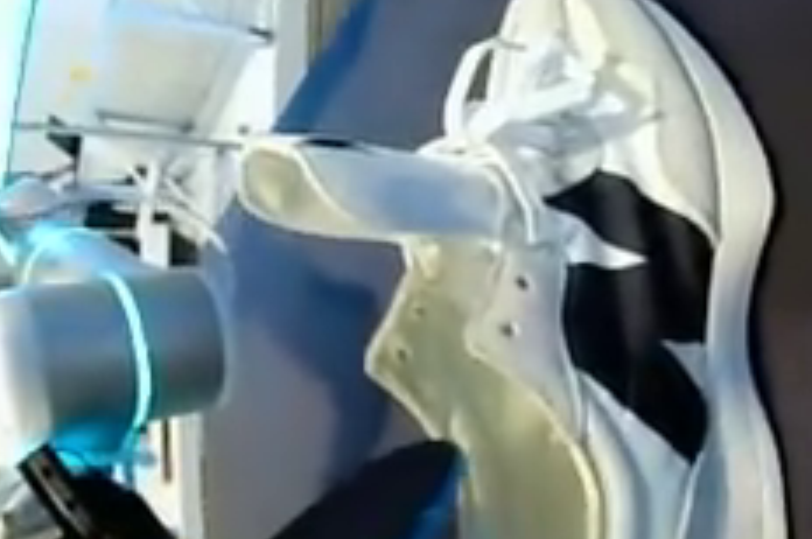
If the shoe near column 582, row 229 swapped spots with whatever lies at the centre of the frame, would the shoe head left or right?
Left.
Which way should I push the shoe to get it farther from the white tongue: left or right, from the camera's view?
Right.
